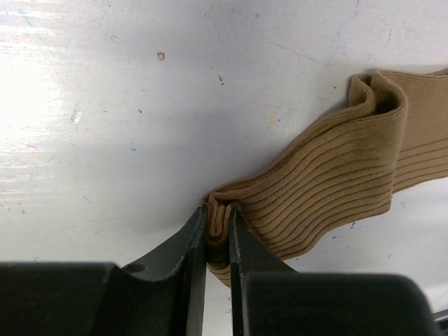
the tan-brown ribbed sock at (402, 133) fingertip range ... 4.1 in.
